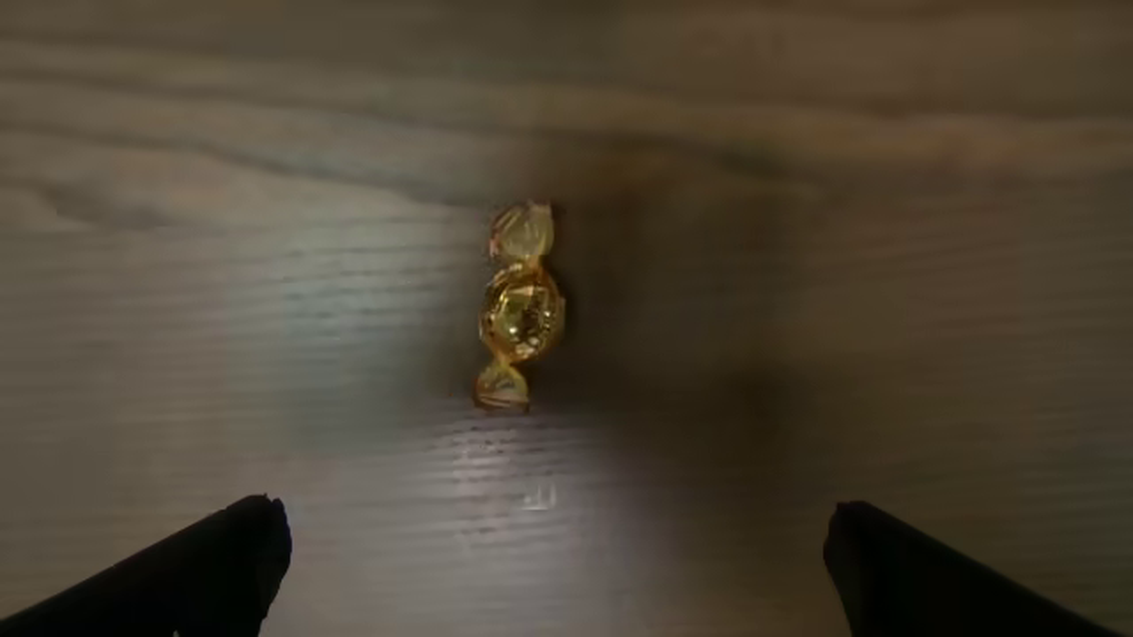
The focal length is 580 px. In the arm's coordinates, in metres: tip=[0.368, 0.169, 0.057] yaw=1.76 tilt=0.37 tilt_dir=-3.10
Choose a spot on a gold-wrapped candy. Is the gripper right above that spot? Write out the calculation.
Gold-wrapped candy: at (519, 317)
Where the gripper would land: (553, 395)
Offset right in the picture ≈ -0.010 m
Offset up in the picture ≈ 0.024 m
Picture right, in the arm's axes = (cos(yaw), sin(yaw)) = (cos(1.76), sin(1.76)) = (-0.188, 0.982)
Picture up, in the arm's axes = (-sin(yaw), cos(yaw)) = (-0.982, -0.188)
Move = offset right * picture right + offset up * picture up = -0.010 * (-0.188, 0.982) + 0.024 * (-0.982, -0.188) = (-0.022, -0.014) m
New position = tip + move = (0.368, 0.169) + (-0.022, -0.014) = (0.346, 0.155) m
Length of the move = sqrt((-0.022)^2 + (-0.014)^2) = 0.026 m
Lined up (within 0.02 m)? 0.026 >= 0.02, so no
